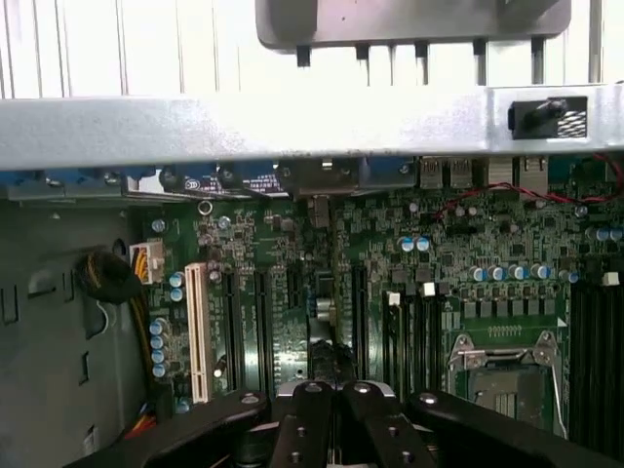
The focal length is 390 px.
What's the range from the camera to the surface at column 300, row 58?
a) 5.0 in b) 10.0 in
b
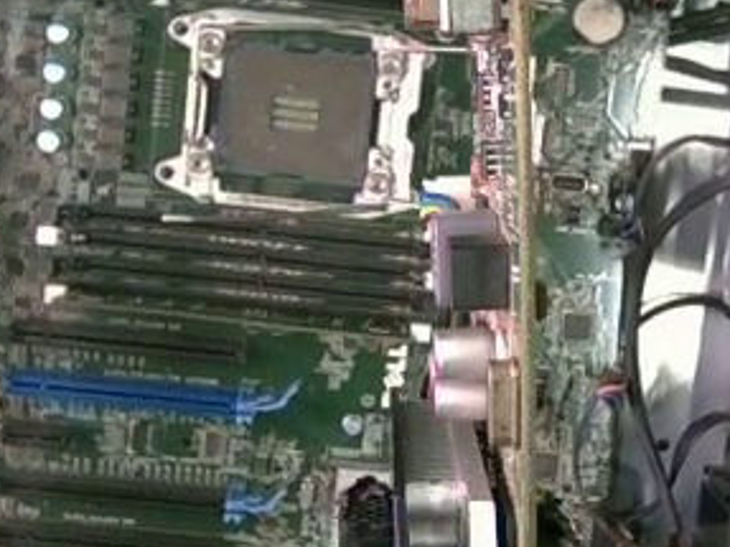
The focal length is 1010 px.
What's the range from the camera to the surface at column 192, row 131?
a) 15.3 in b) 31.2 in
a
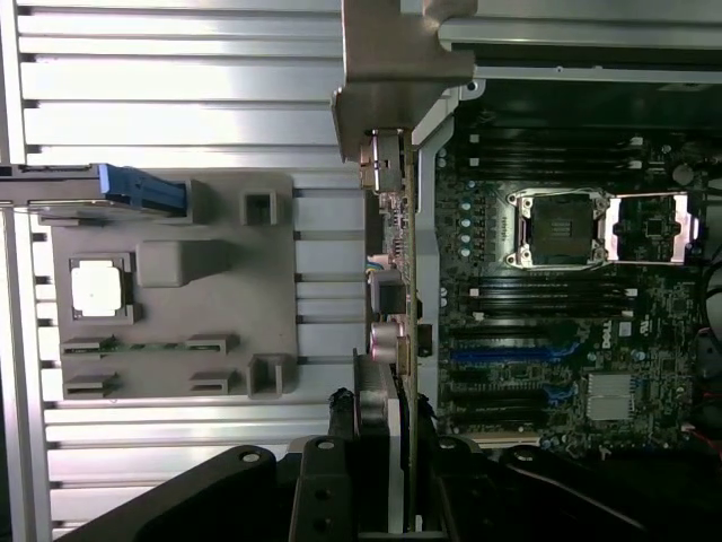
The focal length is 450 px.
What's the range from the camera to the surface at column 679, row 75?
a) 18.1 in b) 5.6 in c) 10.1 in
c
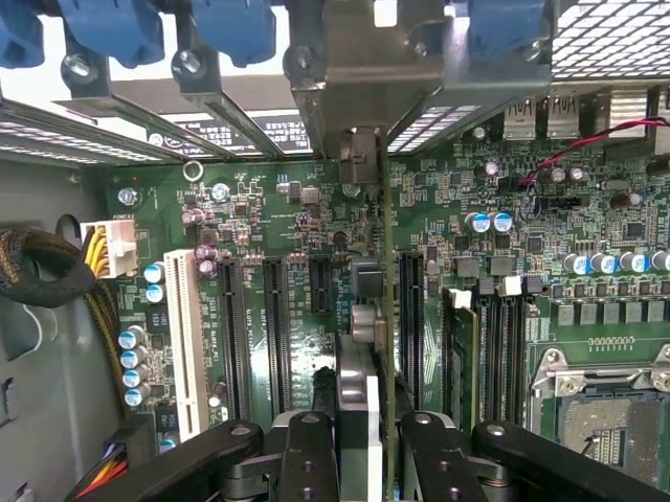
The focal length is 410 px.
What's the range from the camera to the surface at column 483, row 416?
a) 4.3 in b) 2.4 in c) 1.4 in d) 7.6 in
d
